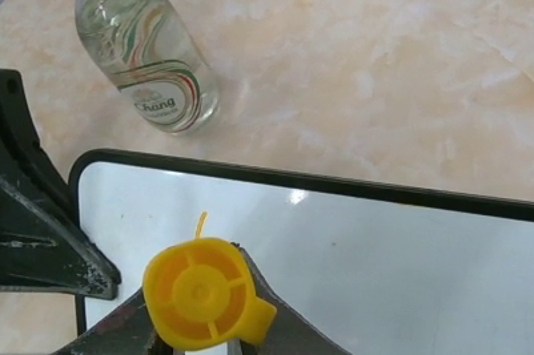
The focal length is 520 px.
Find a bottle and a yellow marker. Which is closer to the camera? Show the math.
Bottle: pixel (131, 29), depth ≈ 32.8 cm
Yellow marker: pixel (204, 303), depth ≈ 8.3 cm
Depths: 8.3 < 32.8
Answer: yellow marker
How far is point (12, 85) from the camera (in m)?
0.270
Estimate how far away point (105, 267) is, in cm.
23.6
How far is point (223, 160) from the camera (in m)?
0.399
